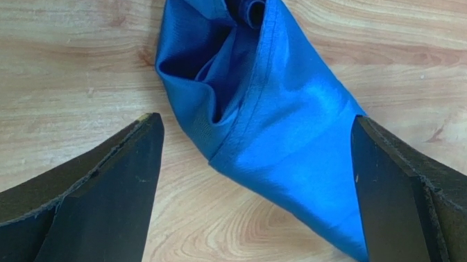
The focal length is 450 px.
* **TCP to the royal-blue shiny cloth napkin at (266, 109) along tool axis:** 1.9 cm.
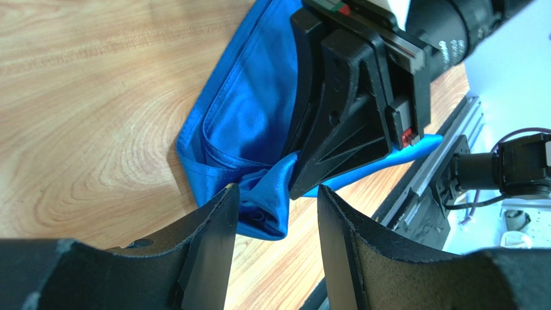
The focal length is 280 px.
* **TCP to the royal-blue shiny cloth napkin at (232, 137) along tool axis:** 5.9 cm.
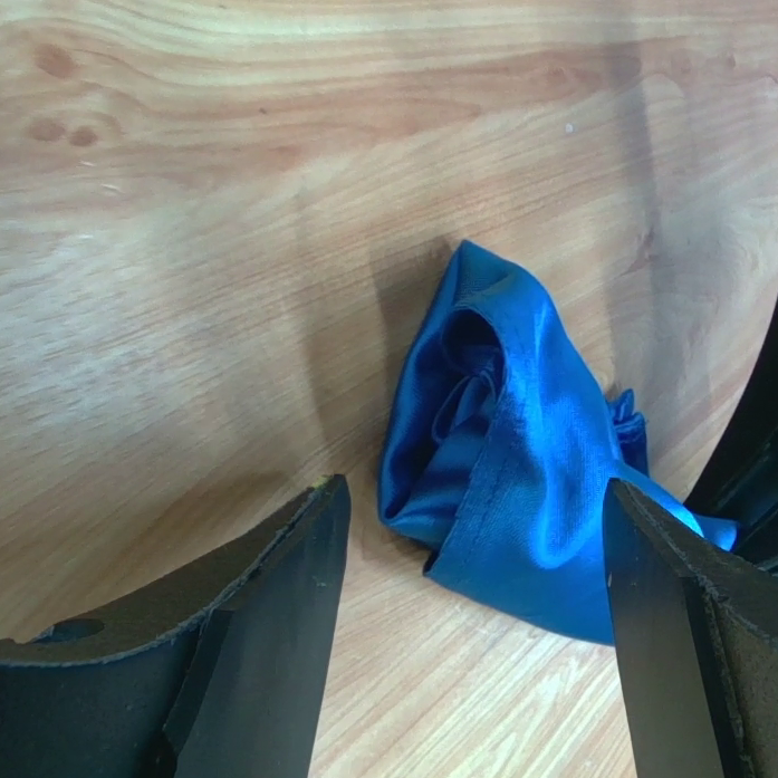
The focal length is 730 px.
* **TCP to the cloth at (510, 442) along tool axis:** 1.3 cm.
